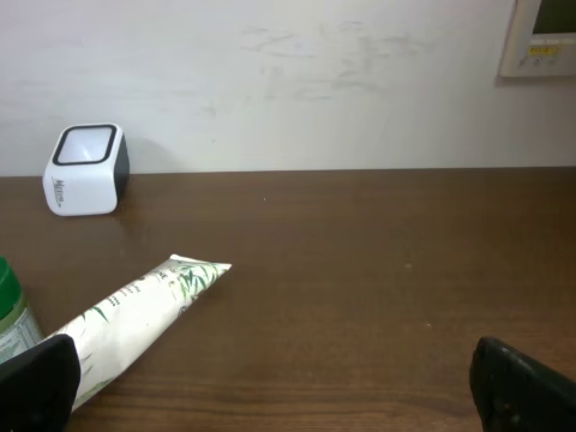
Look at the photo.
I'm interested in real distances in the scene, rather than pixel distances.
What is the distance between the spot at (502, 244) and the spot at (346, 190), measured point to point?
Approx. 210 millimeters.
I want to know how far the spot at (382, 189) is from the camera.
Approx. 571 millimeters.
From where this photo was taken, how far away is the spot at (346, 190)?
Approx. 567 millimeters.
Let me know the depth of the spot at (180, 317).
Approx. 343 millimeters.
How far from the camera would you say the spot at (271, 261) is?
Approx. 416 millimeters.
